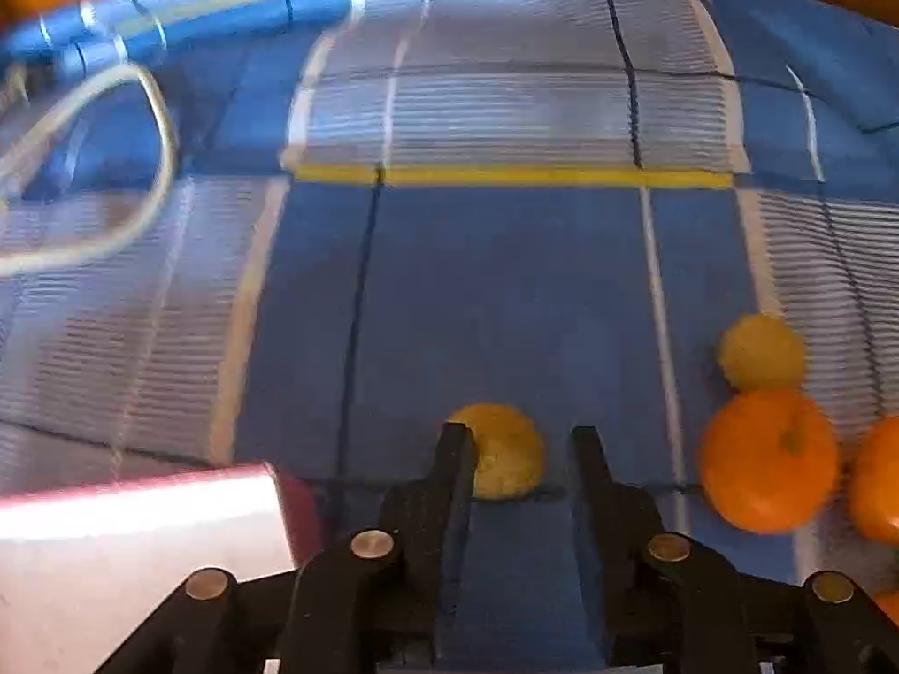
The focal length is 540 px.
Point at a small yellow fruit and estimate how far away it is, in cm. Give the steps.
Position in the image: (508, 452)
Opposite edges: (487, 402), (519, 498)
Apparent size = √((519 − 487)² + (498 − 402)²) = 101 px
Physical size ≈ 2.6 cm
Distance from the camera = focal length × physical size ÷ apparent size = 540 × 2.6 ÷ 101 = 13.9 cm
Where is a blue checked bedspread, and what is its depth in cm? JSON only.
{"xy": [520, 285], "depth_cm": 17.2}
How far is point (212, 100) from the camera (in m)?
0.208
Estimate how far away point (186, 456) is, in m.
0.137
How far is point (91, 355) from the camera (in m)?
0.153
